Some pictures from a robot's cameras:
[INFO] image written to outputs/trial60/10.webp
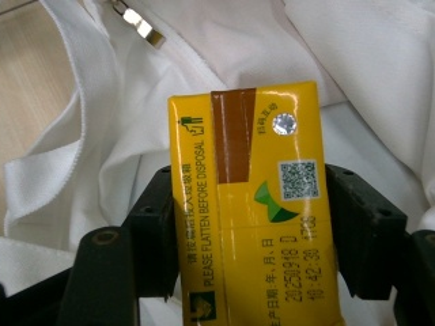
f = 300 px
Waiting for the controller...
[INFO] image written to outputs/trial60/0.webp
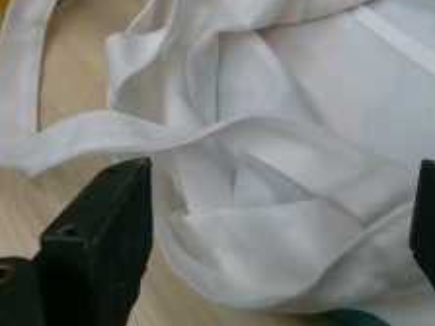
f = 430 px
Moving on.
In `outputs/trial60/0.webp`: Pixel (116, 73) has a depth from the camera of 183 mm.
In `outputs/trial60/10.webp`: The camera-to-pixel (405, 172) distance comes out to 184 mm.
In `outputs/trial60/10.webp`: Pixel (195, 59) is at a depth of 164 mm.
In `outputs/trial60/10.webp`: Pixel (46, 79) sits 189 mm from the camera.
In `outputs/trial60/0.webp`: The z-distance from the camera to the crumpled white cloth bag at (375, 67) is 226 mm.
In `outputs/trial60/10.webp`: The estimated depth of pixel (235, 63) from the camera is 163 mm.
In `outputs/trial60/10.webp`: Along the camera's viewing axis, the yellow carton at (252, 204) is 88 mm out.
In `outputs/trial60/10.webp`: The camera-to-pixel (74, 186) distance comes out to 139 mm.
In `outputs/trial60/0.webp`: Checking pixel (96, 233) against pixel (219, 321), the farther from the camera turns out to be pixel (219, 321).
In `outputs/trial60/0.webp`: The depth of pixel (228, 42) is 222 mm.
